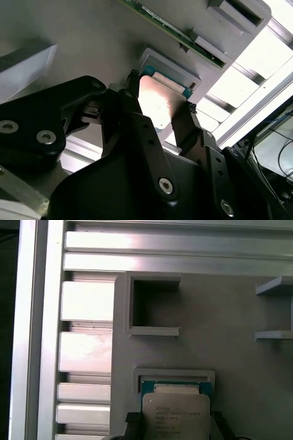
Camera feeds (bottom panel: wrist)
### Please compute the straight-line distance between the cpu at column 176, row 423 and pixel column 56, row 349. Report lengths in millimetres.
108 millimeters

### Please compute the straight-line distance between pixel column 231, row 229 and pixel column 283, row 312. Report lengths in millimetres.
77 millimeters

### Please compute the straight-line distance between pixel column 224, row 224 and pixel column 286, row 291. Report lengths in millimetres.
72 millimeters

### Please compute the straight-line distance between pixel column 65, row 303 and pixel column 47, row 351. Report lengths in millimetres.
40 millimeters

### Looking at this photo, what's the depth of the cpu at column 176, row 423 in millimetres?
151 millimeters

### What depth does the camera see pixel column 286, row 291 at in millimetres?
161 millimeters

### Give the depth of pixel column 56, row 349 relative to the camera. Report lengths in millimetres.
196 millimeters

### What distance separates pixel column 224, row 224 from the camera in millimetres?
189 millimeters

